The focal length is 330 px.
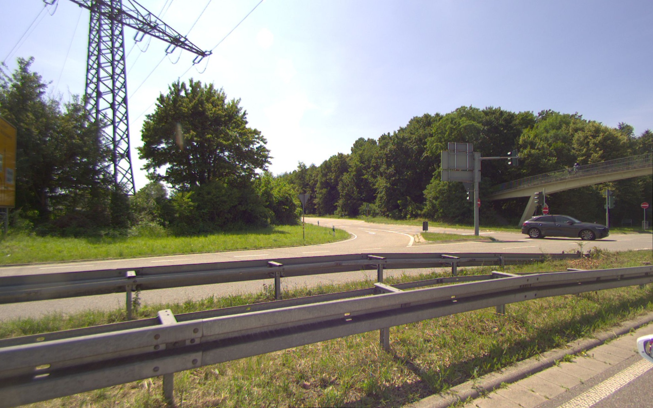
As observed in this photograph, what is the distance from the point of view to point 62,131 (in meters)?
19.6

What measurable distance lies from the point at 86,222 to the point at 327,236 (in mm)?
14089

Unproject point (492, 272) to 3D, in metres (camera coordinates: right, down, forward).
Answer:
(3.60, 1.39, 7.38)

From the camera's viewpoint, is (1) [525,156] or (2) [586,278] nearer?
(2) [586,278]

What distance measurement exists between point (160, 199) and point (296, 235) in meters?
11.6

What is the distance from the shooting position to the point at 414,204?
62765mm

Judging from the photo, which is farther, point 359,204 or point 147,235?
point 359,204

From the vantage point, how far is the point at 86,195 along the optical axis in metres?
20.6

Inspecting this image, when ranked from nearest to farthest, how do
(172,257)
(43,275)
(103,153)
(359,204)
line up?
(43,275), (172,257), (103,153), (359,204)

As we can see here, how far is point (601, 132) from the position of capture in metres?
49.7

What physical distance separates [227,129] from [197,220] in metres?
8.04

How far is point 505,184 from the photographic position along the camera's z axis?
53.3 meters

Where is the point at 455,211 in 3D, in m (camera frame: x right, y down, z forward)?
(20.08, 0.83, 53.21)

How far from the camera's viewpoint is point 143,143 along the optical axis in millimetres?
24930

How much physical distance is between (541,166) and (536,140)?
163 inches

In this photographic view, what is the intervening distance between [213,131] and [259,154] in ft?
13.3

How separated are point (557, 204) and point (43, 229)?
5546 centimetres

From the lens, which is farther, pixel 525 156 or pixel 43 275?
pixel 525 156

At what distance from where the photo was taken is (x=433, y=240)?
65.1 feet

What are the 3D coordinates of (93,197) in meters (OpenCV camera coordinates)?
(-15.07, -0.57, 21.38)

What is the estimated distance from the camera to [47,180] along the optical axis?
20250 mm

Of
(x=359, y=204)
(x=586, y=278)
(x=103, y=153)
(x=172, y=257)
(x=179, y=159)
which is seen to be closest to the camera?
(x=586, y=278)

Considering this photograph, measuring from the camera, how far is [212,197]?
22616mm
